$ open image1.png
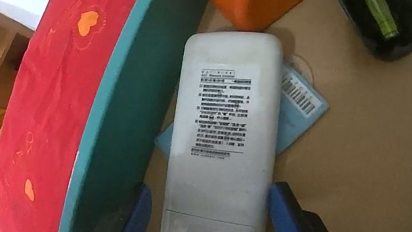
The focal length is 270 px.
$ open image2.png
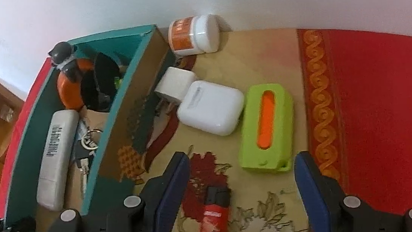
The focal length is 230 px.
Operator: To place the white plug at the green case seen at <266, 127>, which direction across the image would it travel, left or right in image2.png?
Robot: right
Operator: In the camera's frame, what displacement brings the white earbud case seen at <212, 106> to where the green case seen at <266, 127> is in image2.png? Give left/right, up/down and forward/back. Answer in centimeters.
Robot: right by 4.4, then down by 1.5, then back by 1.8
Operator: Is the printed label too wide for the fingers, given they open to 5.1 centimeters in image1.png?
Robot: no
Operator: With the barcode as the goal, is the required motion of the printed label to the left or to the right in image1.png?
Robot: right
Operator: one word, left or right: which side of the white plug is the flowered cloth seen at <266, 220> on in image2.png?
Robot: right
